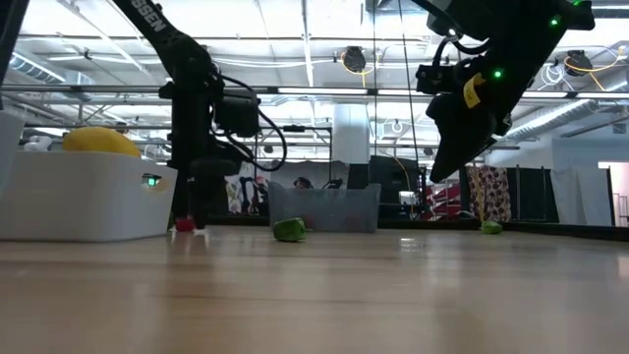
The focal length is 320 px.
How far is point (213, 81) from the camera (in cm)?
49.1
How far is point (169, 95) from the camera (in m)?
0.50
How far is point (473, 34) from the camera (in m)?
0.32
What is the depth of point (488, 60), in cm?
33.5
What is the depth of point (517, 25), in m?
0.31
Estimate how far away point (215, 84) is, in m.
0.49
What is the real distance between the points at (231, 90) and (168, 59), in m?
0.10
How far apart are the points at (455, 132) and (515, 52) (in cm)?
10.6
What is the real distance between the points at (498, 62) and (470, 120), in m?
0.09
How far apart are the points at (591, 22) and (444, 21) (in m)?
0.14
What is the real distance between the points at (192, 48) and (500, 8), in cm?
40.3
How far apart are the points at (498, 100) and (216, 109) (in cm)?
38.9
